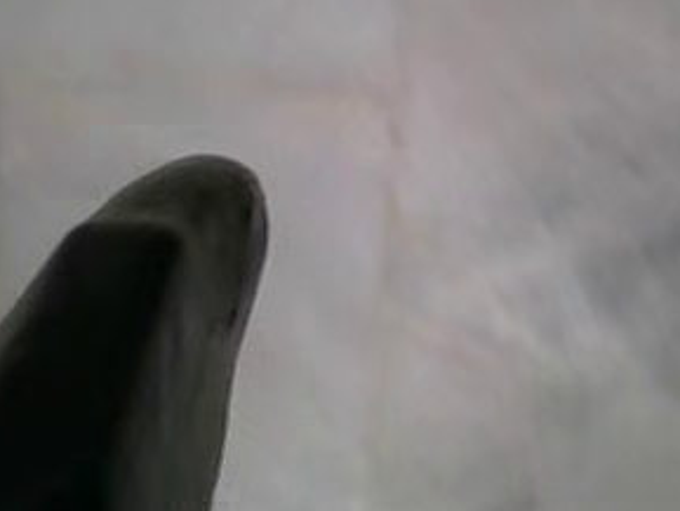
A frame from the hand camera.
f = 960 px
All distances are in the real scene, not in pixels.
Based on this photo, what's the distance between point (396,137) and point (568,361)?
roughly 7.8 inches
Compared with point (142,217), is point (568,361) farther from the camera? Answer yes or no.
yes
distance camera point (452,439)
roughly 26.6 inches
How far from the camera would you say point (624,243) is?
roughly 26.2 inches
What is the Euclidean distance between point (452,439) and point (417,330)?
roughly 3.2 inches
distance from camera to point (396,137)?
roughly 25.4 inches
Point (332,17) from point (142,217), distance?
roughly 22.7 inches
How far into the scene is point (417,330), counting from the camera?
roughly 26.1 inches
